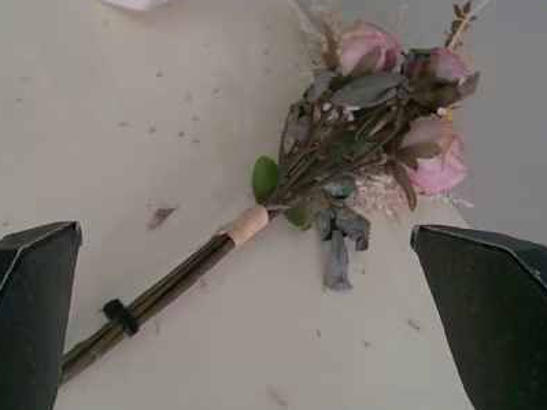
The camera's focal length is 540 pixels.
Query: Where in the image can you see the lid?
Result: This photo doesn't show any lid.
